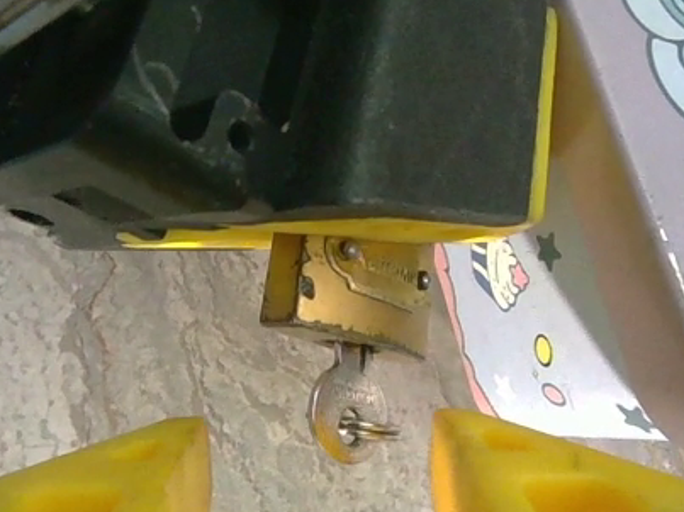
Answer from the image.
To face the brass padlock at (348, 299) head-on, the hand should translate 0.4 centimetres right and 1.9 centimetres up.
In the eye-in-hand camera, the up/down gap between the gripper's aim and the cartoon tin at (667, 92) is 4.2 centimetres up.
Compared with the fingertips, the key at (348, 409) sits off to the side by 0.4 centimetres right.
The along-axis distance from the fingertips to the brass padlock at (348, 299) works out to 0.9 centimetres.
